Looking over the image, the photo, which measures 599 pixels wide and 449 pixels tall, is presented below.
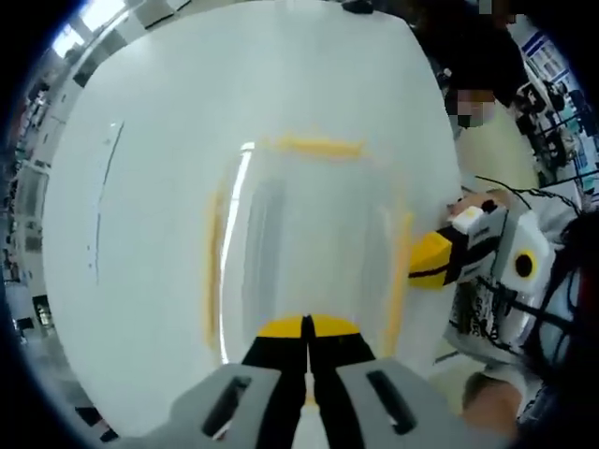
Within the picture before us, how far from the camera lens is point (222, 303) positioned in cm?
19.9

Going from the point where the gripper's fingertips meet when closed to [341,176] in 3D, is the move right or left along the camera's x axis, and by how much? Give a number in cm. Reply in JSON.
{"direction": "right", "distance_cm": 4.3}

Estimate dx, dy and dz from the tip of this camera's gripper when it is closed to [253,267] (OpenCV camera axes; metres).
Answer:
(-0.053, -0.003, 0.080)

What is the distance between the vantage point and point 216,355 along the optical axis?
19.3 centimetres

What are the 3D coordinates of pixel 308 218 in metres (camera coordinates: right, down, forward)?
(0.004, -0.006, 0.210)

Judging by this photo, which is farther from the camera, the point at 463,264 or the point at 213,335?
the point at 213,335

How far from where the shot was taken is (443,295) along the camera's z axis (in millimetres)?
206

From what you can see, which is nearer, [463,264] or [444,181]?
[463,264]

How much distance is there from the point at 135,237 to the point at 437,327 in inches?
17.51

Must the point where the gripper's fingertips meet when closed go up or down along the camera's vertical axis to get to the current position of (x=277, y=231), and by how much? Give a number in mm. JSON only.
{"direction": "up", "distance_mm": 42}

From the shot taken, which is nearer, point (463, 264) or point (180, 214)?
point (463, 264)

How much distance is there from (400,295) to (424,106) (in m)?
0.284

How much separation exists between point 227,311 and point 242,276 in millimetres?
49

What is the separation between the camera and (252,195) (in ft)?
0.689

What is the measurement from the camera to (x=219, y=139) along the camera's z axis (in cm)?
21.5

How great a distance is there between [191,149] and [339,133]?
19.0 cm

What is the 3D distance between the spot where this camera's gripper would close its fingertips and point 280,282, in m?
0.083

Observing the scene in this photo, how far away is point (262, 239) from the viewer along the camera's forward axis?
207 millimetres

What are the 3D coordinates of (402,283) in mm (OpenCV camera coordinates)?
(116, 71, 206)

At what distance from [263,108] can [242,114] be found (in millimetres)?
28

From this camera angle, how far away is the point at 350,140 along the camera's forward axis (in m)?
0.219

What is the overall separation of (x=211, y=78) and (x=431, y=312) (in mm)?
473

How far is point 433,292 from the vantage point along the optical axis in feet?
0.677

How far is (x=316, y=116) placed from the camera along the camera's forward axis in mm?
220

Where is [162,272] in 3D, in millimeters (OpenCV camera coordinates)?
(-183, 63, 200)
